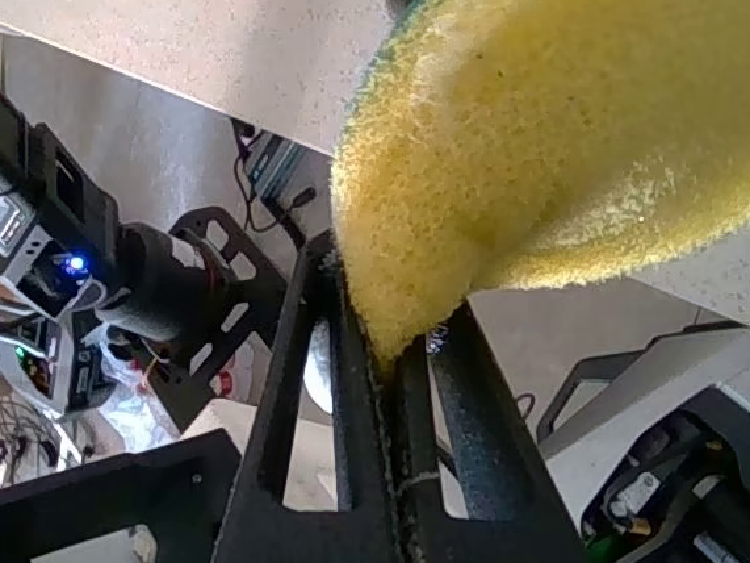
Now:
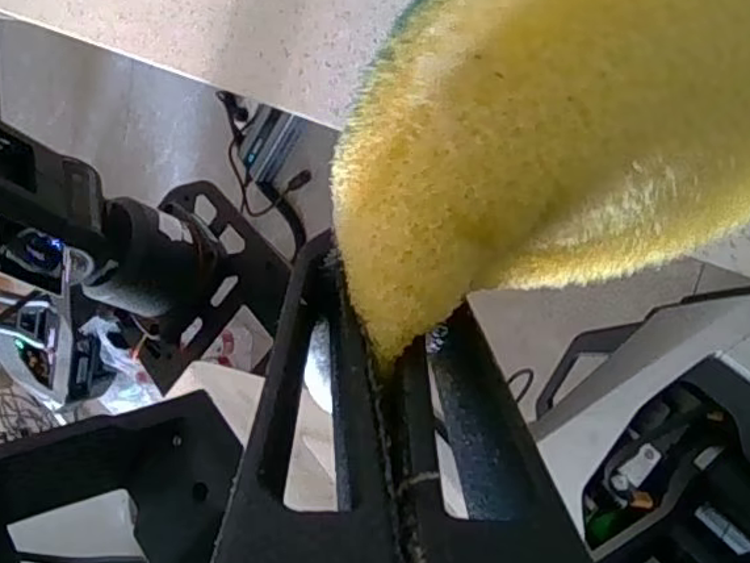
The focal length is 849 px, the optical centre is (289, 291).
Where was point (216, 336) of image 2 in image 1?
[226, 361]
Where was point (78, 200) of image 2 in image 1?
[94, 227]
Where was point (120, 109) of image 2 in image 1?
[126, 122]
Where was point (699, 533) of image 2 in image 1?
[697, 562]
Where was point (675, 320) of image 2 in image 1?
[677, 349]
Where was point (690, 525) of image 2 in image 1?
[688, 554]
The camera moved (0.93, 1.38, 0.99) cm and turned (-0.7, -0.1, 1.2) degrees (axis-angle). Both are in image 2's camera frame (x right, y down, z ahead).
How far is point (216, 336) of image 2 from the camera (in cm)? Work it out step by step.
Same point in image 1: (226, 361)
Lens distortion: small
Without the rotation = (226, 361) rotated by (0.7, 0.1, -1.2) degrees = (229, 352)
Parallax in y = 352 - 336 = 16 px
Pixels from centre = 352 - 291 = 61 px
Depth = (focal length * move down - pixels from centre * move ahead) / parallax = (849 * 1.38 - 61 * 0.99) / 16 = (1171.62 - 60.39) / 16 = 1111.23 / 16 = 69.5 cm
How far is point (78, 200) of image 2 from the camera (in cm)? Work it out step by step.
Same point in image 1: (94, 227)
Lens distortion: small
Without the rotation = (94, 227) rotated by (0.7, 0.1, -1.2) degrees = (94, 221)
Parallax in y = 221 - 200 = 21 px
Pixels from centre = 221 - 291 = -70 px
Depth = (focal length * move down - pixels from centre * move ahead) / parallax = (849 * 1.38 - (-70) * 0.99) / 21 = (1171.62 - (-69.3)) / 21 = 1240.92 / 21 = 59.1 cm
